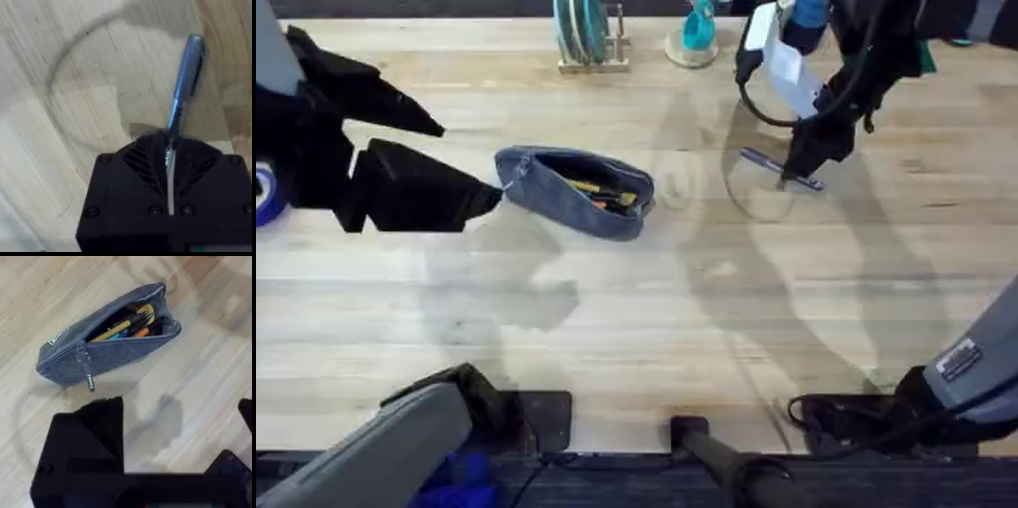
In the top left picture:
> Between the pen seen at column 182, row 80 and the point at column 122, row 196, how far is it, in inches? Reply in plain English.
Close to 3.6 inches.
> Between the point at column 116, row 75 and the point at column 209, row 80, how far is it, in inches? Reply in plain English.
Close to 2.6 inches.
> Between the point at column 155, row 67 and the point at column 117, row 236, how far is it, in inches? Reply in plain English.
Close to 4.5 inches.
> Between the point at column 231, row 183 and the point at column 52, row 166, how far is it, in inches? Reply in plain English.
Close to 6.5 inches.
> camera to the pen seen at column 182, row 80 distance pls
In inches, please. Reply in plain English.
Its depth is about 7.0 inches.
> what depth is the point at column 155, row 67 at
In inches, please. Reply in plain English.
About 7.1 inches from the camera.
